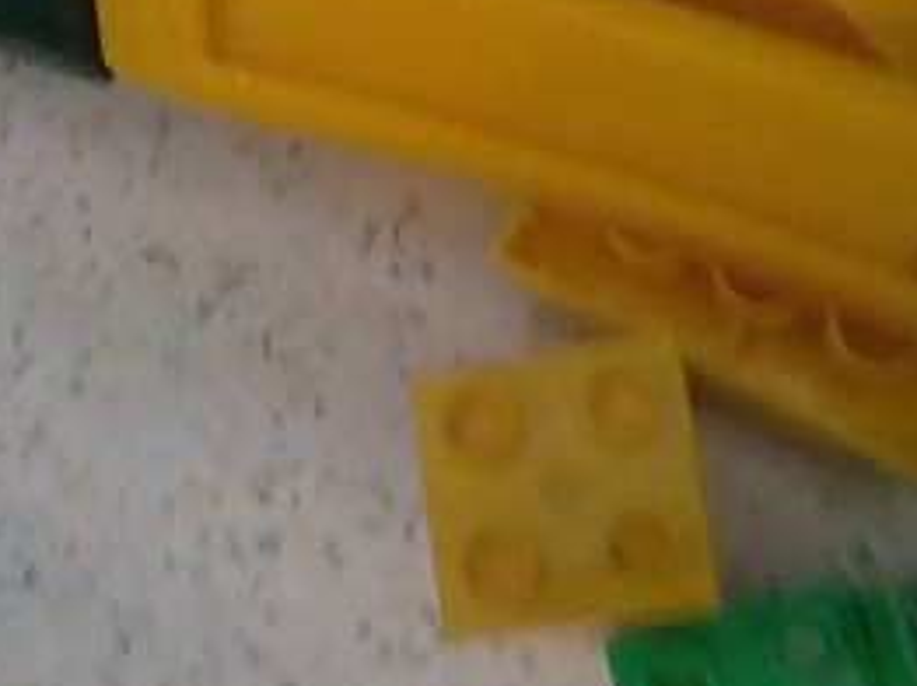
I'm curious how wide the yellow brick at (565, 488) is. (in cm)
3.1 cm

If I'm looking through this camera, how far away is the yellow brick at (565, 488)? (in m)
0.156 m

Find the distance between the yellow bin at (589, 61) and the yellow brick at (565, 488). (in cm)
4.8 cm

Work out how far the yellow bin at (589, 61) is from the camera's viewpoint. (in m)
0.153 m

